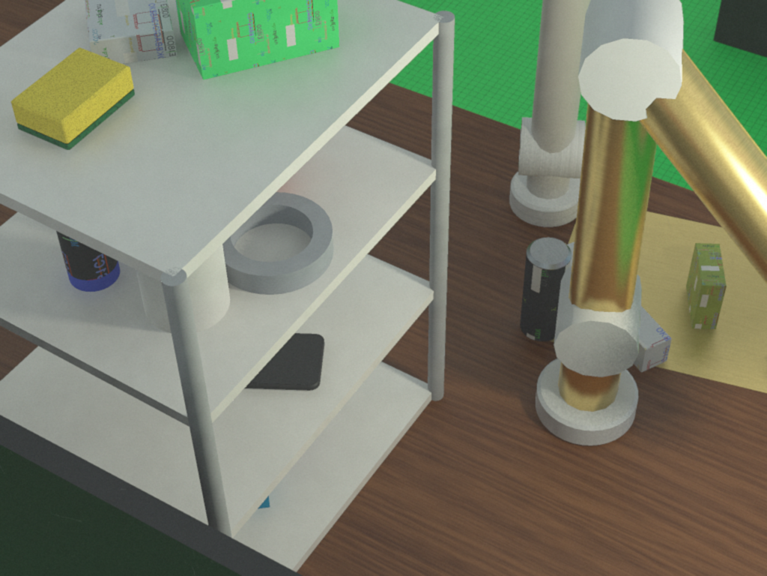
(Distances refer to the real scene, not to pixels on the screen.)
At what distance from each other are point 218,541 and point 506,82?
2269mm

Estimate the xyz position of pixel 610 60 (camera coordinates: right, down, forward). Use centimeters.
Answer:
(19.7, -19.7, 114.1)

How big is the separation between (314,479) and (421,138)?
0.620m

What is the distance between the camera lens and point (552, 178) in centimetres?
172.7

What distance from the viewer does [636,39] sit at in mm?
1122

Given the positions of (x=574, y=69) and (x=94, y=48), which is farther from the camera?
(x=574, y=69)

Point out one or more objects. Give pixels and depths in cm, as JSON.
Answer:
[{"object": "sponge", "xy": [73, 98], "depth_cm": 106.2}]

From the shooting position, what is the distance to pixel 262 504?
4.723 feet

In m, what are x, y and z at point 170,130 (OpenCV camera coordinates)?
(-0.174, -0.129, 1.080)

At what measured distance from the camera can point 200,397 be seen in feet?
3.446

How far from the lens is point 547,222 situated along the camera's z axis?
1.755m

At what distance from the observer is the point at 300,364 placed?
1348mm

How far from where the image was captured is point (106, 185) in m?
1.034

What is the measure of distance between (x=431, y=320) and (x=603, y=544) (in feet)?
1.001

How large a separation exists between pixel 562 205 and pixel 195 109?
0.757 m

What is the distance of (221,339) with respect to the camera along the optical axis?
1153 millimetres

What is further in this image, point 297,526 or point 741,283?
point 741,283

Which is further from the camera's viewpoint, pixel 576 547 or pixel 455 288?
pixel 455 288
